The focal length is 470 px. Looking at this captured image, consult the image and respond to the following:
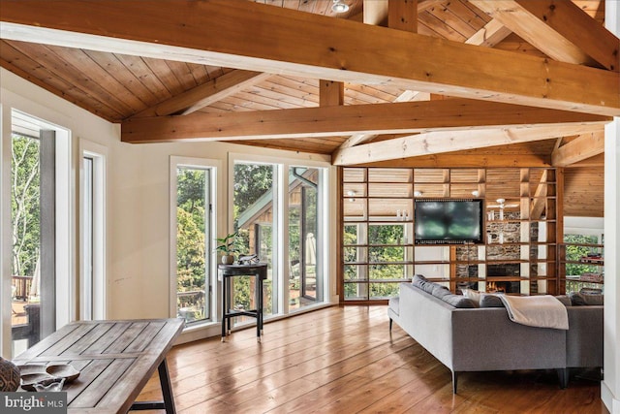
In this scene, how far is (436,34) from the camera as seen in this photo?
466 cm

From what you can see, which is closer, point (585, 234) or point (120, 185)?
point (120, 185)

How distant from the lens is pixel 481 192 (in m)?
7.46

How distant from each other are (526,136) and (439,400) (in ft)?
9.16

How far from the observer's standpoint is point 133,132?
176 inches

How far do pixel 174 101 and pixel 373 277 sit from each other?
4477 mm

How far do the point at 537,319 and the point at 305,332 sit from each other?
9.13 feet

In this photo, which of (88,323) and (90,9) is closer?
(90,9)

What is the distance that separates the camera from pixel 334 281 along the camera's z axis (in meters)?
7.37

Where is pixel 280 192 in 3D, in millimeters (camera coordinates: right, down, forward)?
(-413, -203, 6508)

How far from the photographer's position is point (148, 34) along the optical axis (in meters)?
1.76

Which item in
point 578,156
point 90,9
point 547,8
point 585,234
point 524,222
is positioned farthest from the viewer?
point 585,234

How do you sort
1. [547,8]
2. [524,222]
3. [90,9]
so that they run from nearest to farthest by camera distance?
[90,9], [547,8], [524,222]

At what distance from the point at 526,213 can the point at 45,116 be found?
690 cm

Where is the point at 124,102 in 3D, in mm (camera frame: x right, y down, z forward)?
(-1631, -920, 4094)

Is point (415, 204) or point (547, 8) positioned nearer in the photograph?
point (547, 8)

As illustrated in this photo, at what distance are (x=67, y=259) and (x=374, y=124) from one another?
2.63 metres

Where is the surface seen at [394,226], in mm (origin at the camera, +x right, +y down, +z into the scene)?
(1406, 321, 7723)

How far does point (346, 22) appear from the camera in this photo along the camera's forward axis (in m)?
2.16

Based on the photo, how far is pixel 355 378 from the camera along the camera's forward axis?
4.11 m

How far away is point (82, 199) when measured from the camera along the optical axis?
3.99 meters

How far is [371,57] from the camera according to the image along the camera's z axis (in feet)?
7.16

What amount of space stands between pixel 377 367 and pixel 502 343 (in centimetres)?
116
